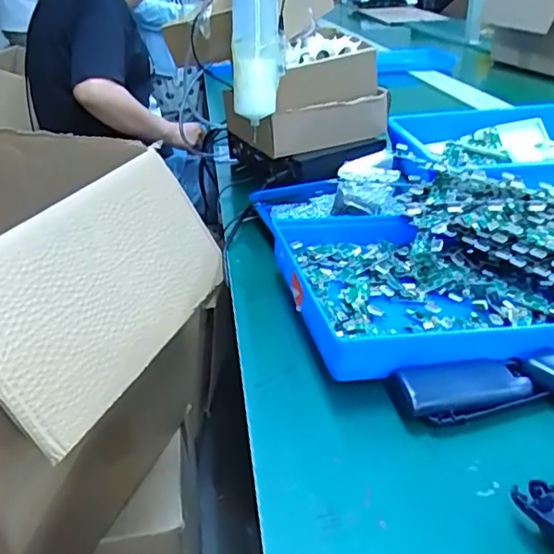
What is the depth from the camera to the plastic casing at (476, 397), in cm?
44.7
